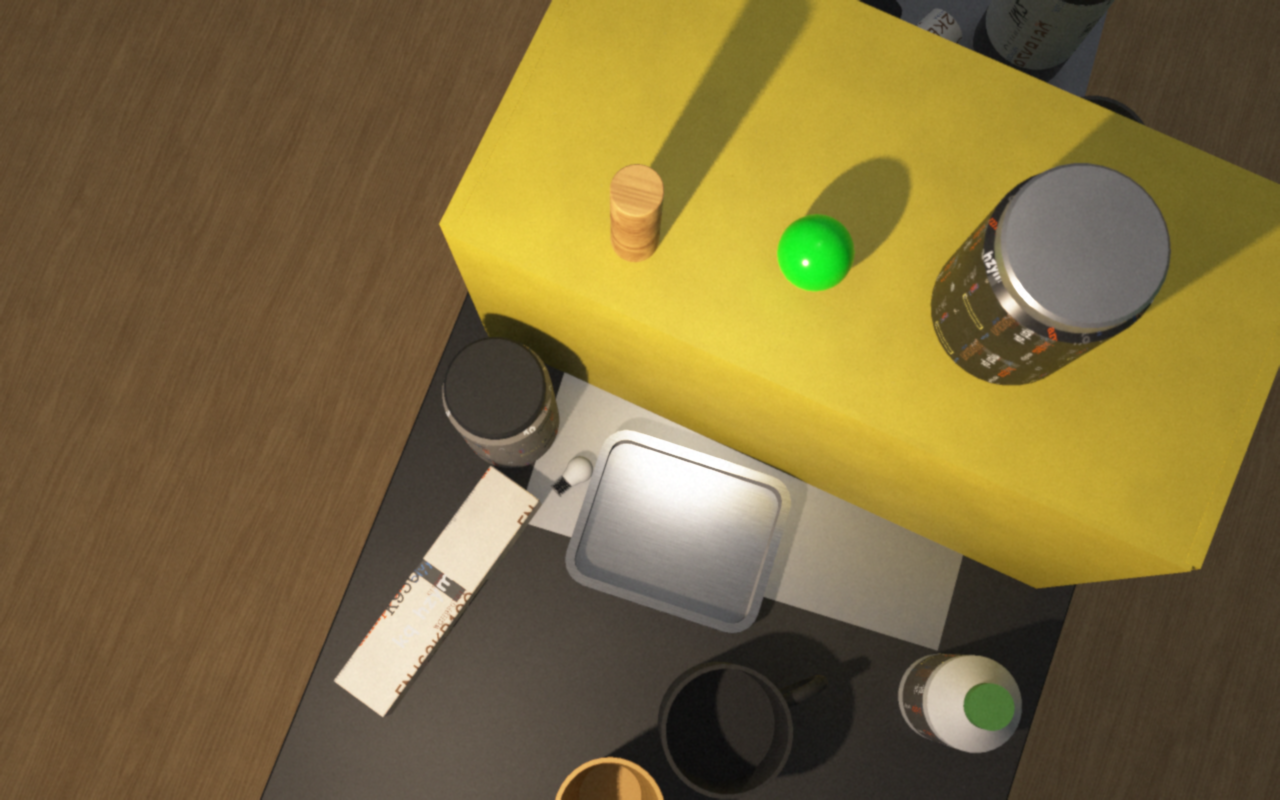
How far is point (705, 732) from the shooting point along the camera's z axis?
1020 mm

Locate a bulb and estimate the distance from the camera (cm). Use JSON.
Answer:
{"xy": [574, 474], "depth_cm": 103.6}

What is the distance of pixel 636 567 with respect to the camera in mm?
1040

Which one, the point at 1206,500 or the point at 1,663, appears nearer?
the point at 1206,500

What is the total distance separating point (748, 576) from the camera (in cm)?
104.1

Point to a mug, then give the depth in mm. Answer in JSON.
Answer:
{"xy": [729, 727], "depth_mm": 1021}

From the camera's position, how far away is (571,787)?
947 millimetres

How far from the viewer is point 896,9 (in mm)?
1113

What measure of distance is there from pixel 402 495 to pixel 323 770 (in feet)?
0.685

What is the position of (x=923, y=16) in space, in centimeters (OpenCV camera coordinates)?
(22.9, -31.0, 112.1)

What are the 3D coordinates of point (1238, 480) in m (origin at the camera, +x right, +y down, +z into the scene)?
(0.806, 0.108, 1.865)

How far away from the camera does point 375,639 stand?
993 millimetres

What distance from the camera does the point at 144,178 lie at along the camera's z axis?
6.270ft

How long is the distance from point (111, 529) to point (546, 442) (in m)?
1.041

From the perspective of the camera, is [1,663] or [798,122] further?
[1,663]

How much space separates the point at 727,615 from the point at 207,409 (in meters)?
1.057

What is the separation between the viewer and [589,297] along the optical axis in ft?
2.576

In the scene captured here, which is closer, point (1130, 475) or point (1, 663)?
point (1130, 475)

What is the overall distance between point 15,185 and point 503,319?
123.4cm
